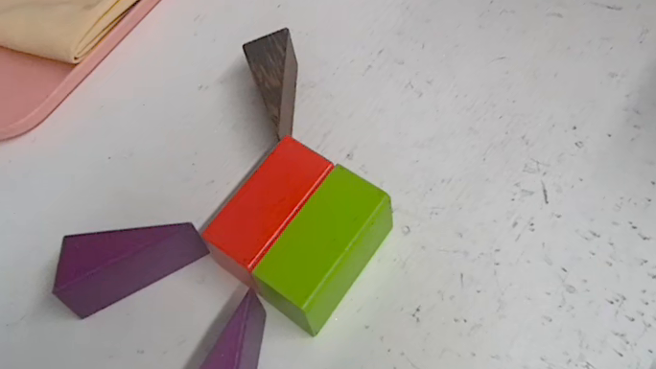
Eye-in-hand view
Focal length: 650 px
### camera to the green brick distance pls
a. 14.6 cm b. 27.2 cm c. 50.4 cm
b

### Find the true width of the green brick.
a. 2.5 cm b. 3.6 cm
b

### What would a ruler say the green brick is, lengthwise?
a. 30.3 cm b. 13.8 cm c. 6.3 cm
c

